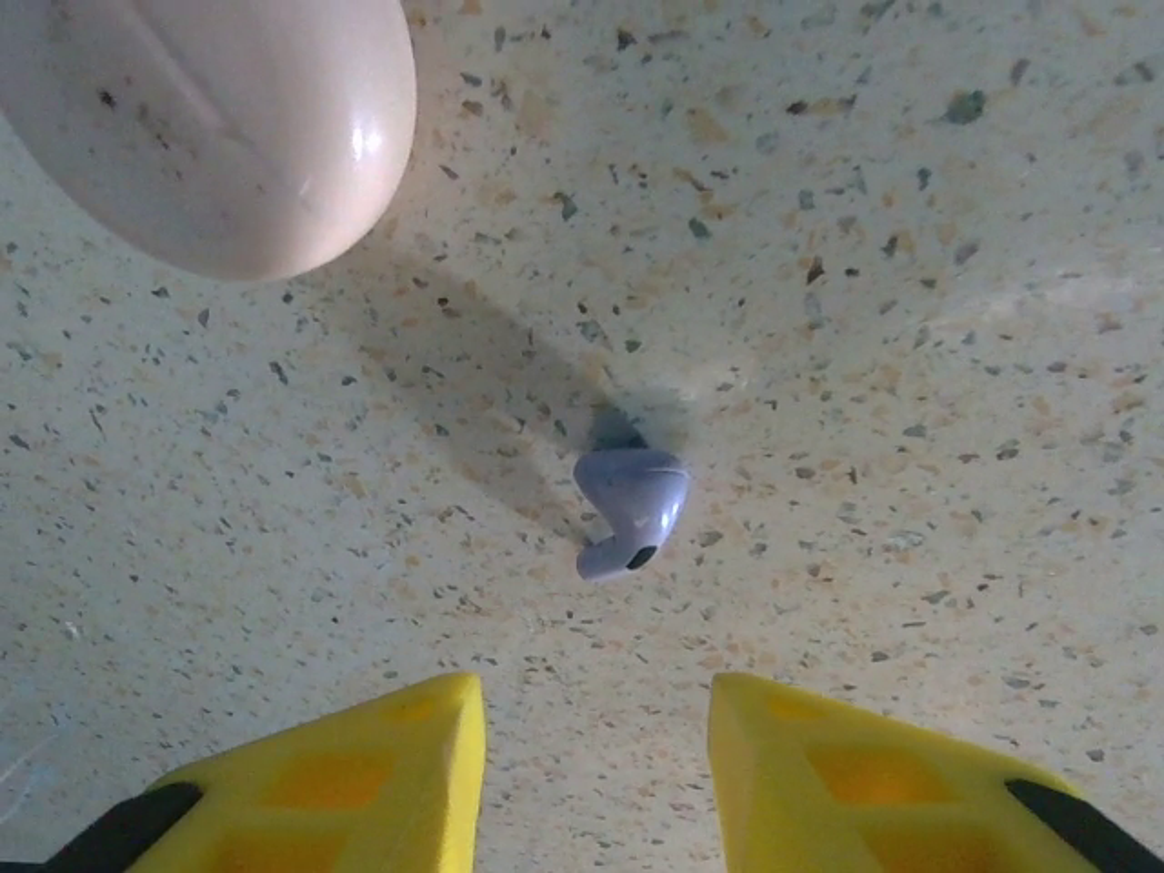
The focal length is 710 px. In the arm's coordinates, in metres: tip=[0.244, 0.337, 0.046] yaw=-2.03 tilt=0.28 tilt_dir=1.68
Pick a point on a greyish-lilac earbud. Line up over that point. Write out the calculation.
Greyish-lilac earbud: at (632, 511)
Spot straight below the gripper: (630, 578)
Gap right in the image: about 0.000 m
Gap up in the image: about 0.012 m
Image right, in the arm's axes = (cos(yaw), sin(yaw)) = (cos(-2.03), sin(-2.03)) = (-0.443, -0.896)
Image up, in the arm's axes = (-sin(yaw), cos(yaw)) = (0.896, -0.443)
Move = gap right * image right + gap up * image up = 0.000 * (-0.443, -0.896) + 0.012 * (0.896, -0.443) = (0.011, -0.005) m
Goal = tip + move = (0.244, 0.337) + (0.011, -0.005) = (0.255, 0.332) m
Length of the move = sqrt(0.011^2 + (-0.005)^2) = 0.012 m
Lined up before moving (within 0.02 m)? 0.012 < 0.02, so yes
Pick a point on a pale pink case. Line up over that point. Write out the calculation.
Pale pink case: at (210, 110)
Spot straight below the gripper: (630, 578)
Gap right in the image: about -0.043 m
Gap up in the image: about 0.068 m
Image right, in the arm's axes = (cos(yaw), sin(yaw)) = (cos(-2.03), sin(-2.03)) = (-0.443, -0.896)
Image up, in the arm's axes = (-sin(yaw), cos(yaw)) = (0.896, -0.443)
Move = gap right * image right + gap up * image up = -0.043 * (-0.443, -0.896) + 0.068 * (0.896, -0.443) = (0.080, 0.008) m
Goal = tip + move = (0.244, 0.337) + (0.080, 0.008) = (0.324, 0.345) m
Length of the move = sqrt(0.080^2 + 0.008^2) = 0.080 m
Lined up before moving (within 0.02 m)? 0.080 >= 0.02, so no
